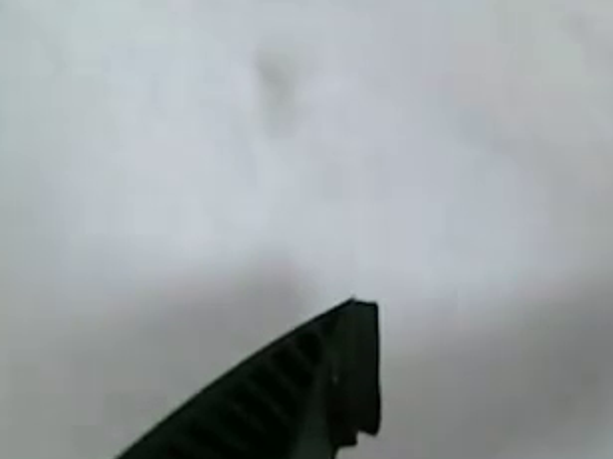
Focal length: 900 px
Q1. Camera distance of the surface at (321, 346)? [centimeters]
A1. Approximately 12.4 cm.

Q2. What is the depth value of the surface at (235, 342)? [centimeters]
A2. Approximately 16.6 cm.

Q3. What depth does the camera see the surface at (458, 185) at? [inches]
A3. Approximately 6.2 in.

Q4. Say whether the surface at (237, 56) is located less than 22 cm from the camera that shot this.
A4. Yes.

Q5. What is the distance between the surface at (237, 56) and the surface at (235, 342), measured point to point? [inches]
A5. Approximately 2.1 in.

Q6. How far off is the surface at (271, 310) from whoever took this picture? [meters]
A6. Approximately 0.165 m.

